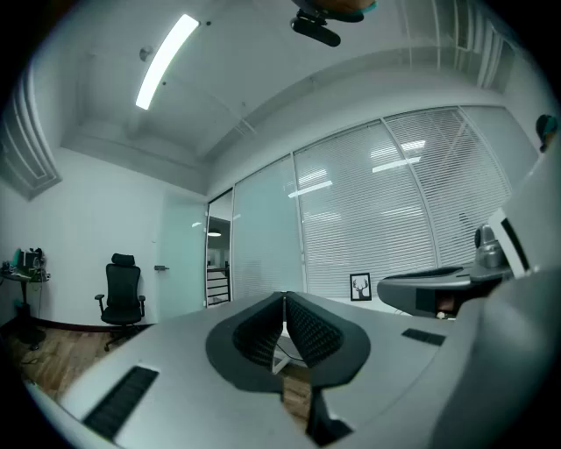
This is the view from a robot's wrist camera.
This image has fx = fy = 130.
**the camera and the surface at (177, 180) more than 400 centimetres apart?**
No

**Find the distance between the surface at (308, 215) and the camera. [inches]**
Roughly 48.5 inches

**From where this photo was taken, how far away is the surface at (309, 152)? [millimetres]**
Roughly 1339 millimetres

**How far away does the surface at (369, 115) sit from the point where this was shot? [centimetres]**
Roughly 98.5 centimetres

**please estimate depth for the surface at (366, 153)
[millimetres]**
Roughly 1002 millimetres

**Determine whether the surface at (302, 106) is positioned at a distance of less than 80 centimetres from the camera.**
No

